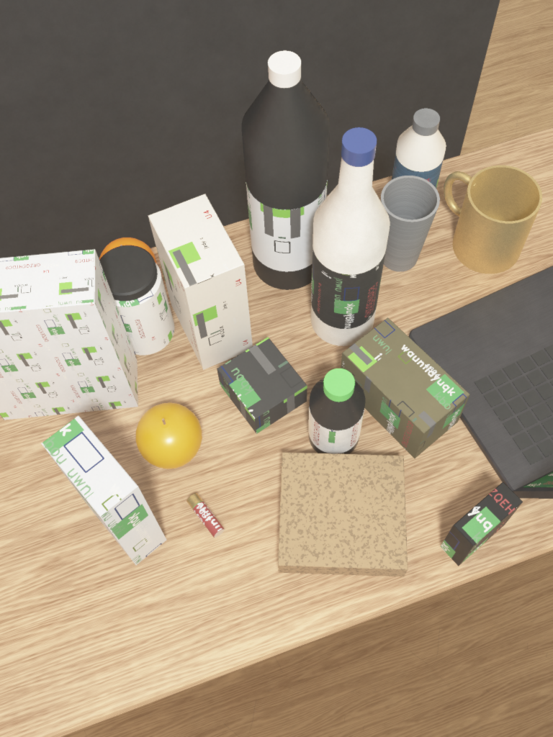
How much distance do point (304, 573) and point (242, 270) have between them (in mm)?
315

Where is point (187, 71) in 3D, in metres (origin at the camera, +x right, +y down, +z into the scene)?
(-0.128, -0.427, 1.161)

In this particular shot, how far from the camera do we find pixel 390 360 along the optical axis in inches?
33.78

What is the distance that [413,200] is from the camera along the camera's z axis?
0.950 m

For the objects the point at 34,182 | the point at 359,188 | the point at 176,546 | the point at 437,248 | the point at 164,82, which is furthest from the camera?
the point at 34,182

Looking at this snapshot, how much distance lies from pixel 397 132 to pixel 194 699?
44.81 inches

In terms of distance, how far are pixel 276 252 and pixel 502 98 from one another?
64.02 inches

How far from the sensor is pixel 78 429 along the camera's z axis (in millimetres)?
721

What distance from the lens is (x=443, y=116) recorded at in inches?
56.79

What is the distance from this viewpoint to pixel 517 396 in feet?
2.962

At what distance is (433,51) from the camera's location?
1.297m

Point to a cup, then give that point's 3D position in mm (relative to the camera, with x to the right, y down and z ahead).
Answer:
(407, 205), at (156, -194, 959)

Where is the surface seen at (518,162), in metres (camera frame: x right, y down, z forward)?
(0.322, -0.274, 1.073)

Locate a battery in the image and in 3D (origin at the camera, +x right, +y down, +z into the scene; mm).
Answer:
[205, 514], at (-74, 154, 846)

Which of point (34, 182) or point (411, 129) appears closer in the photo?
point (411, 129)

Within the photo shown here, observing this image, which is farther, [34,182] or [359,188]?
[34,182]

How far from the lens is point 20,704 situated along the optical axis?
2.555 ft

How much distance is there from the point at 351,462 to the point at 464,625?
36.72 inches

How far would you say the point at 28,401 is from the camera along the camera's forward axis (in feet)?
2.895
